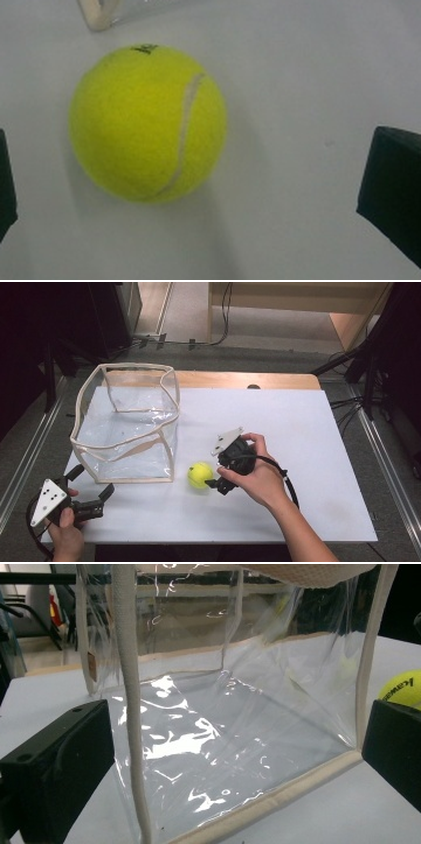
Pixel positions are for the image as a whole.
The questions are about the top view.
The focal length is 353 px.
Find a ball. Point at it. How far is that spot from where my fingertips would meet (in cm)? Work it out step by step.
Where the fingertips would meet: at (189, 167), depth ≈ 11.2 cm
Ball: at (148, 123), depth ≈ 12.1 cm
Forward = object depth - fingertip depth = 12.1 - 11.2 = 0.9 cm
Right of the fingertips ≈ -1.3 cm
Down from the fingertips ≈ -1.5 cm
Total distance = √(forward² + right² + down²) = √(0.9² + (-1.3)² + (-1.5)²) = 2.2 cm
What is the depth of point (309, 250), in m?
0.172
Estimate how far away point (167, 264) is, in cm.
16.8
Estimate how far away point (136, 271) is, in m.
0.166
